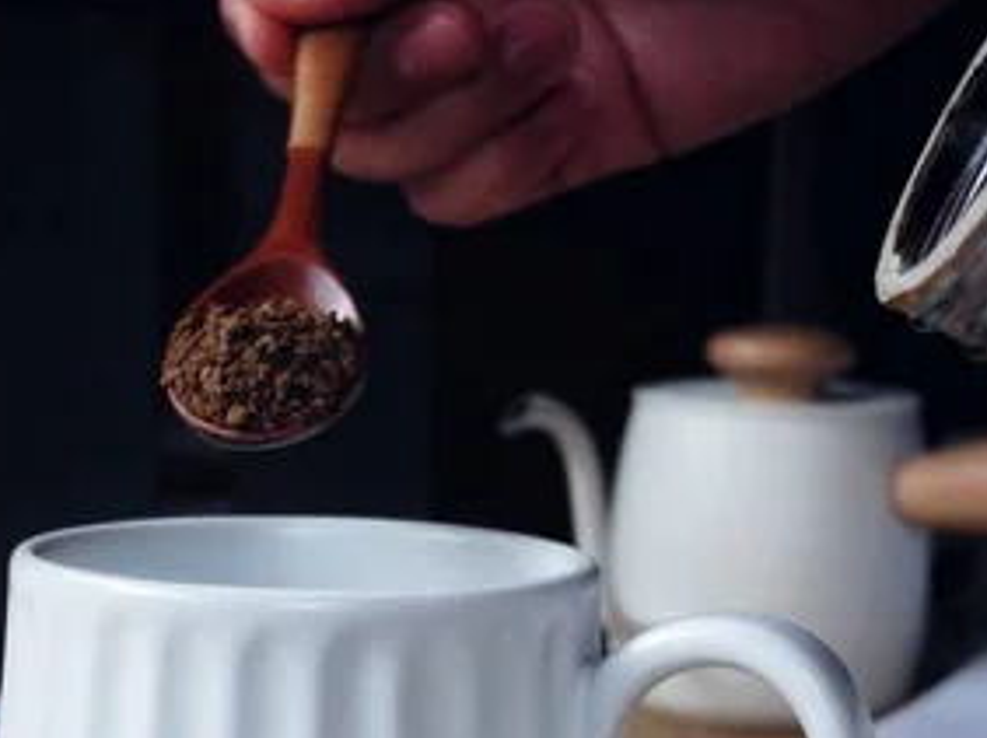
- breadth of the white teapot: 113 millimeters.
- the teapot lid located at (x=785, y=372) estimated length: 63 millimeters.
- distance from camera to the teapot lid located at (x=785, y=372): 1049 millimeters.
